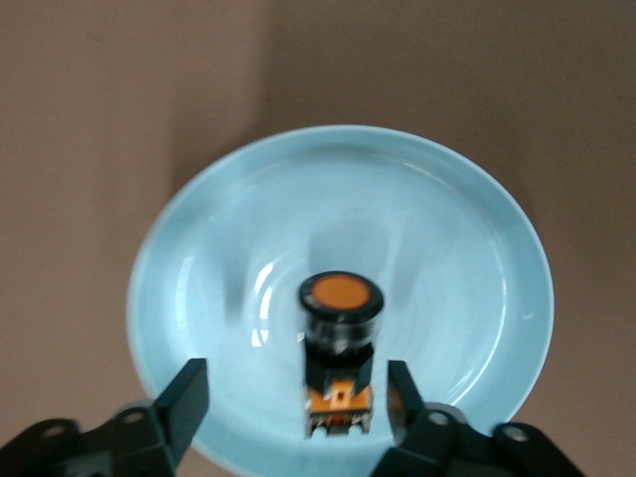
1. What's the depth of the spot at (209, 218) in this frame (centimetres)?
The spot at (209, 218) sits about 16.3 centimetres away.
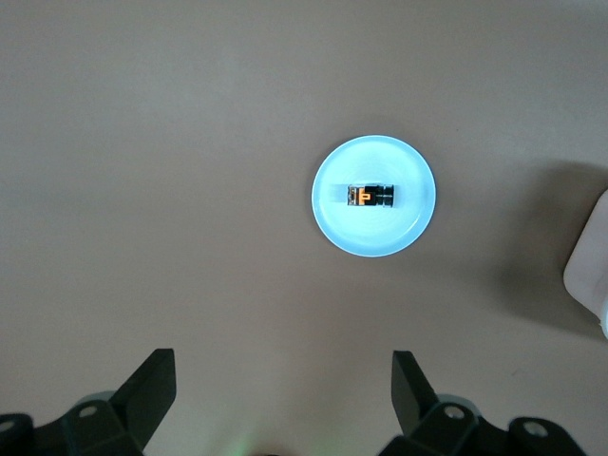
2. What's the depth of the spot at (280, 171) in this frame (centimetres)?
The spot at (280, 171) sits about 57.7 centimetres away.
